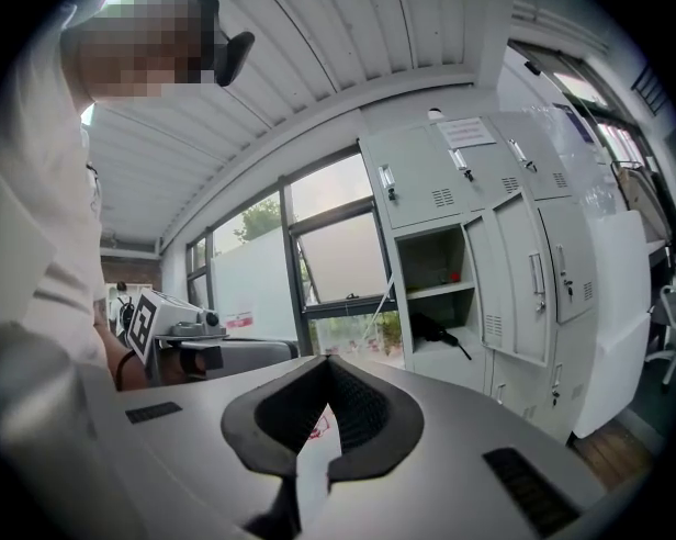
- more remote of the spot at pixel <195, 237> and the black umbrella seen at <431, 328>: The spot at pixel <195, 237>.
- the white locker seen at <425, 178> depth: 0.55 m.
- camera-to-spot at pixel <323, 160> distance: 1.62 m.
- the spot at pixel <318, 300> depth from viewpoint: 1.66 m.
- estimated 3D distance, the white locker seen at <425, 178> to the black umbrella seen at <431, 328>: 0.62 m.
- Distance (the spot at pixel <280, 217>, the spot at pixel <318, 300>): 1.03 m.
